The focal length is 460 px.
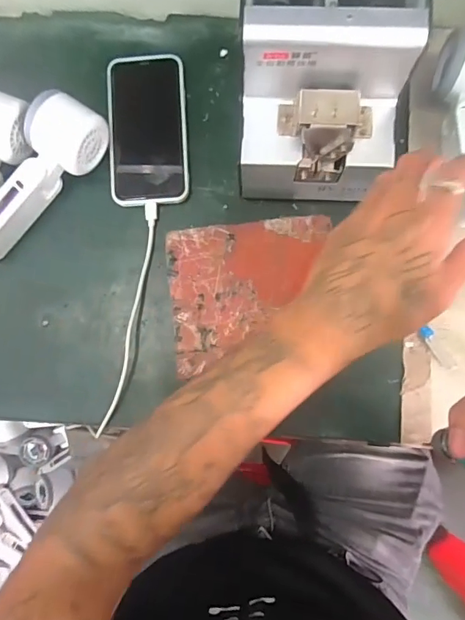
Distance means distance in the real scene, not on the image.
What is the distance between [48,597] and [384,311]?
26.7 centimetres

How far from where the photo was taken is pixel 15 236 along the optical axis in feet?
1.425

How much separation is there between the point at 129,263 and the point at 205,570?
33.3 centimetres

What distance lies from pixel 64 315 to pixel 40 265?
0.189 ft

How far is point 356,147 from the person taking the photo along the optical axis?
368 mm

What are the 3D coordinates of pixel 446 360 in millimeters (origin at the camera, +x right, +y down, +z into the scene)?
(194, 46, 412)

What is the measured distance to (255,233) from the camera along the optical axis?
0.400m

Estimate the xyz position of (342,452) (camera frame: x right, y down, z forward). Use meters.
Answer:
(0.137, 0.178, 0.561)

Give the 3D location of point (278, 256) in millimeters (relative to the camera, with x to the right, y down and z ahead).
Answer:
(40, -45, 396)

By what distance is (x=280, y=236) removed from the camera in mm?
399

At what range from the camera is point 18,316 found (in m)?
0.436

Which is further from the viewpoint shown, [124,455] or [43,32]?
[43,32]

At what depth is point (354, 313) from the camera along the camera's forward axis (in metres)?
0.289

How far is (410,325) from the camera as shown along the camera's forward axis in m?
0.301

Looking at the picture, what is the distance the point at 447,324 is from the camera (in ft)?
1.365

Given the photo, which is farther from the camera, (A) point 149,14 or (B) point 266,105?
(A) point 149,14

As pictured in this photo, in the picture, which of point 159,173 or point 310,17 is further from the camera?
point 159,173

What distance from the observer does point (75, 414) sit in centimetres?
42.2

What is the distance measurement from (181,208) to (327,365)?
23.2cm

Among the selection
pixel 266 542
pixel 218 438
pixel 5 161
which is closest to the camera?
pixel 218 438

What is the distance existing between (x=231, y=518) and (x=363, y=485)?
16.5 centimetres

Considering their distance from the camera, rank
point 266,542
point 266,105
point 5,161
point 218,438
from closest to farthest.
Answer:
1. point 218,438
2. point 266,105
3. point 5,161
4. point 266,542

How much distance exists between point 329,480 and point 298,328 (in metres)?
0.341
